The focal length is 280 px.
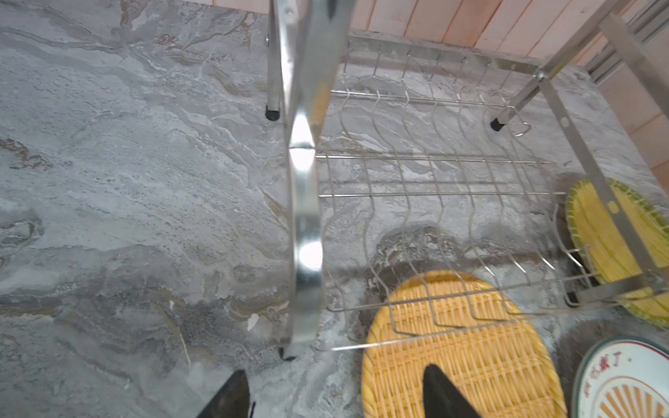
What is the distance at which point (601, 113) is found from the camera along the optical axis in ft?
1.619

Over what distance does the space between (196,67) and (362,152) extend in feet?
0.673

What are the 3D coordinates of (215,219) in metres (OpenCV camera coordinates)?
(-0.106, 0.009, 0.253)

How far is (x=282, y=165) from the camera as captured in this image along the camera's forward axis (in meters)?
0.293

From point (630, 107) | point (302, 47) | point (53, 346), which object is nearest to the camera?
point (302, 47)

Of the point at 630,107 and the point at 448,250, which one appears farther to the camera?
the point at 630,107

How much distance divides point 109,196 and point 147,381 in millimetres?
144

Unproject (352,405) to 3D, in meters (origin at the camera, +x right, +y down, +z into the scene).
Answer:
(0.014, 0.143, 0.213)

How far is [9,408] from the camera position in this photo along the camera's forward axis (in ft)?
0.557

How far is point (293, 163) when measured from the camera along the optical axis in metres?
0.115

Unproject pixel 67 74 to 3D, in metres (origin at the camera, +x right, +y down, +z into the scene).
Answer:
(-0.260, -0.122, 0.282)

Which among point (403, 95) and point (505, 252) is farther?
point (403, 95)

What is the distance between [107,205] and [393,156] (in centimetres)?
28.2

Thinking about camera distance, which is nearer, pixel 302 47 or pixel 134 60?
pixel 302 47

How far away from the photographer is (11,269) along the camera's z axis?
0.663 feet

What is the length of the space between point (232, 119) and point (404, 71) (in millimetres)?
248

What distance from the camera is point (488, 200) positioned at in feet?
1.116

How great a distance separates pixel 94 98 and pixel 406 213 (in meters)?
0.327

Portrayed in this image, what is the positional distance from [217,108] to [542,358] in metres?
0.385

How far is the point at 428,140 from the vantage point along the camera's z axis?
1.184 feet

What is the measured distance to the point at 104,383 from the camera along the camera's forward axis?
186mm

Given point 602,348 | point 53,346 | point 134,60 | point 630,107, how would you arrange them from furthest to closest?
point 630,107
point 134,60
point 602,348
point 53,346

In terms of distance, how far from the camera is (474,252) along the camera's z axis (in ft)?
0.991
